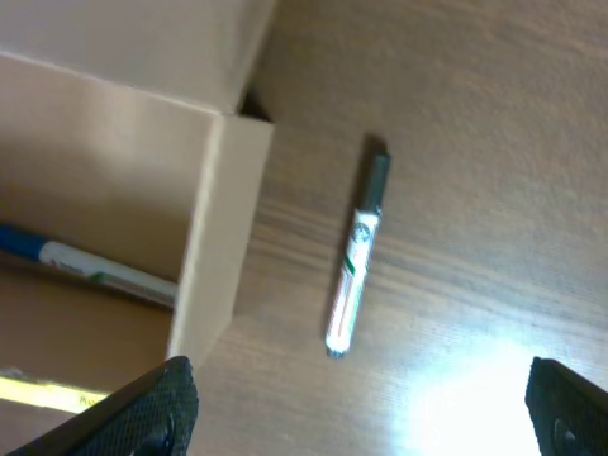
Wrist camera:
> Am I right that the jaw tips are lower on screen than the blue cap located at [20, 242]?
yes
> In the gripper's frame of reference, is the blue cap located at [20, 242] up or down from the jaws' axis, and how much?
down: 4.3cm
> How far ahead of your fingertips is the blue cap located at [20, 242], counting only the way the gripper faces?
15.2cm
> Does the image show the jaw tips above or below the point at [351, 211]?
below
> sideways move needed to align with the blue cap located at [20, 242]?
left: 21.4cm
